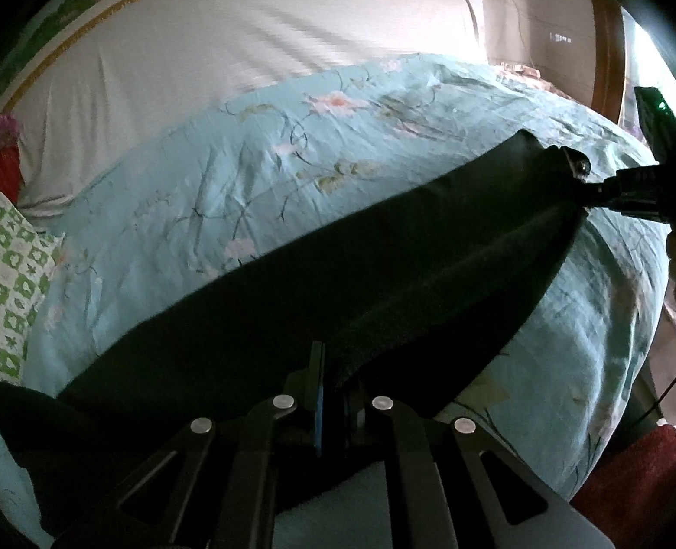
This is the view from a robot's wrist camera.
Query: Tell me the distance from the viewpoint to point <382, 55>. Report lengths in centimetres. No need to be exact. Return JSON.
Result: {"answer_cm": 49}
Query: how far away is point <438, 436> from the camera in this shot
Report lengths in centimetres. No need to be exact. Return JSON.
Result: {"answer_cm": 7}
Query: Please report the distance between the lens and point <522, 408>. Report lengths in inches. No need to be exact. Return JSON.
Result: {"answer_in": 4}
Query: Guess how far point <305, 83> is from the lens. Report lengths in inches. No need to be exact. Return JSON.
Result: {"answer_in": 17}
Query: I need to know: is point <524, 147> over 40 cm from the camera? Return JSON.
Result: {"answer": false}
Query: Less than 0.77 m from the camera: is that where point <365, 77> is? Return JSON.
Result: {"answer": true}
